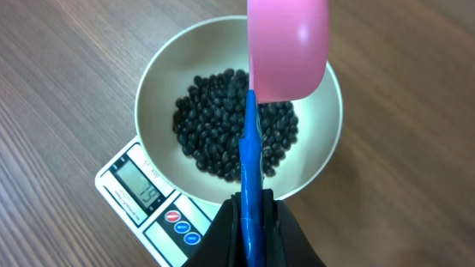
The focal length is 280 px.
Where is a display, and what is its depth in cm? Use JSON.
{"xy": [136, 182], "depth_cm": 28.2}
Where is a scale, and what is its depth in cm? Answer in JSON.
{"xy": [167, 219], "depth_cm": 27.0}
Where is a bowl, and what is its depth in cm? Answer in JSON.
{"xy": [207, 49], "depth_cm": 27.4}
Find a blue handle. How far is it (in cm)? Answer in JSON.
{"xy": [251, 142], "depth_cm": 8.8}
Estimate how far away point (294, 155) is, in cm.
27.2
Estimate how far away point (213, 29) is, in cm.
26.0
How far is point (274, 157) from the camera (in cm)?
26.8
